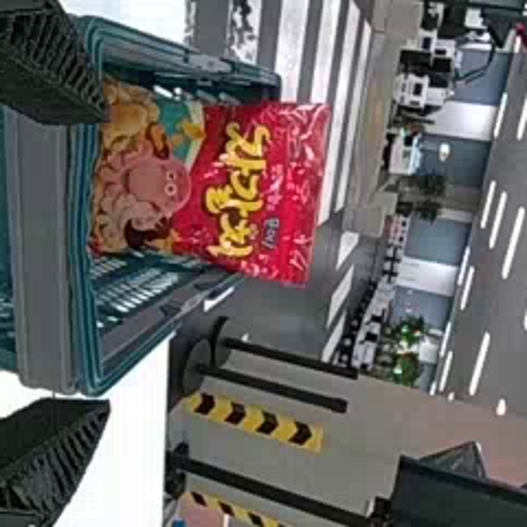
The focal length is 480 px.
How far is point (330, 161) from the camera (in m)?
5.10
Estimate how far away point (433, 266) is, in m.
14.34
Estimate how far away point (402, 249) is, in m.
14.51
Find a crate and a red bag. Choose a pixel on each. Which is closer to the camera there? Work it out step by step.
Crate: at (49, 312), depth ~ 24.9 cm
Red bag: at (207, 181), depth ~ 42.4 cm
Comparison: 24.9 < 42.4
Closer: crate
